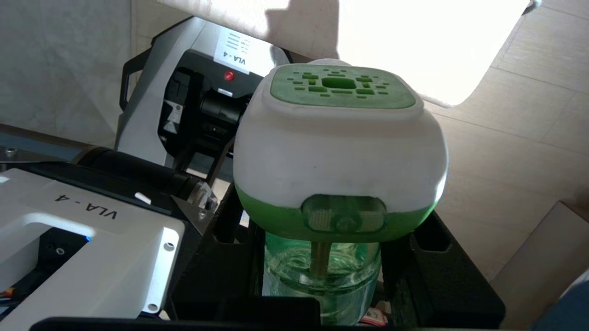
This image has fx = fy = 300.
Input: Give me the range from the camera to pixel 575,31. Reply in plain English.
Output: Pixel 575,31 appears at a camera distance of 0.905 meters.
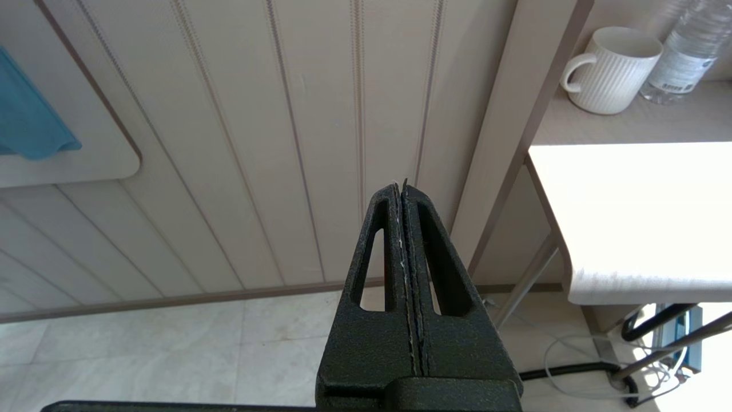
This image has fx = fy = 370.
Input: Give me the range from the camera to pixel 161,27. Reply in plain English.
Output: Pixel 161,27 appears at a camera distance of 0.520 meters.
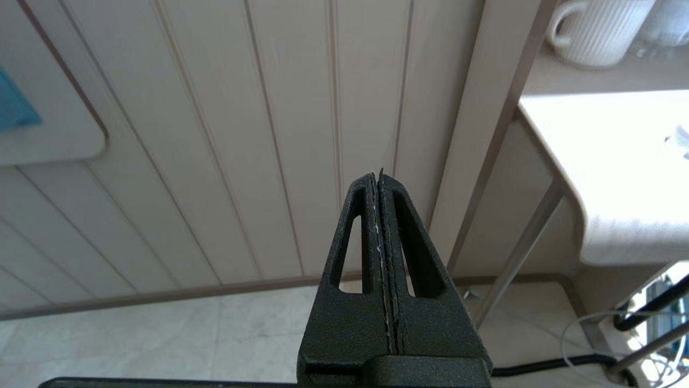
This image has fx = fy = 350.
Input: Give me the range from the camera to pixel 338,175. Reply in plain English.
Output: Pixel 338,175 appears at a camera distance of 0.754 meters.
